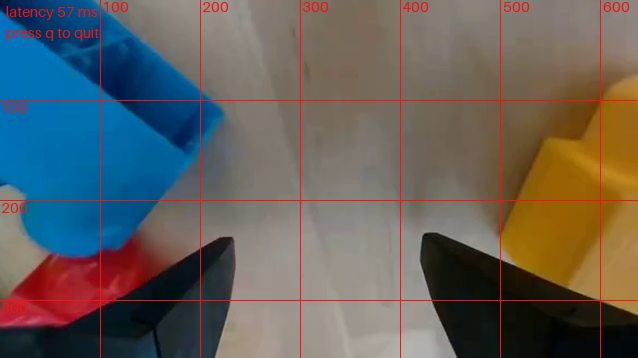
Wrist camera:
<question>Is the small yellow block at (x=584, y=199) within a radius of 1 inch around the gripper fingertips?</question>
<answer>No</answer>
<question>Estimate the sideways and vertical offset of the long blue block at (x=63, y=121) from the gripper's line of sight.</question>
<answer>Left: 2.3 inches / up: 1.7 inches</answer>
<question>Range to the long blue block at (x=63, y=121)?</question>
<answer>2.9 inches</answer>
